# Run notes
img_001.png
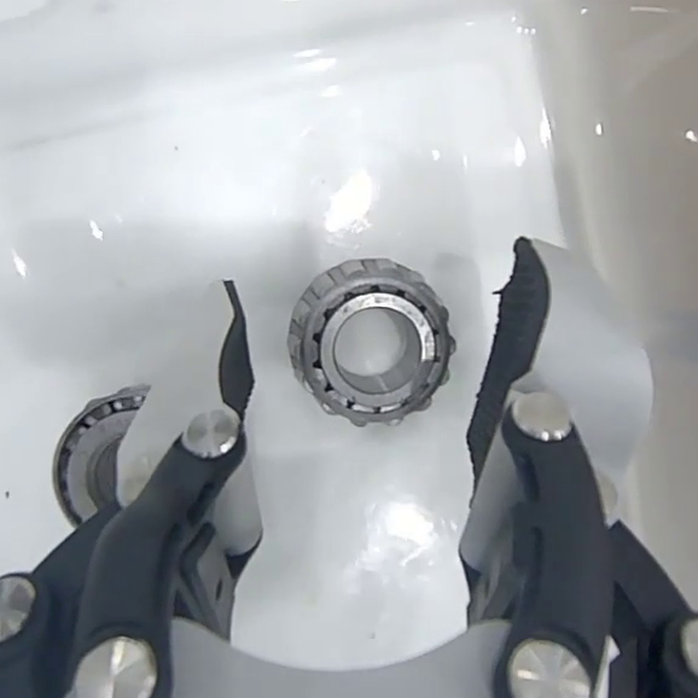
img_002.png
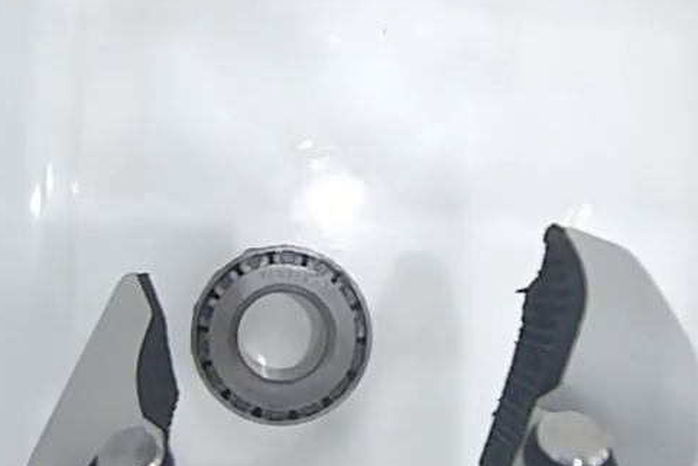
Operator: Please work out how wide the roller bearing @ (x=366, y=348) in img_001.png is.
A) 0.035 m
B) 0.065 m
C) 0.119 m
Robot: A)
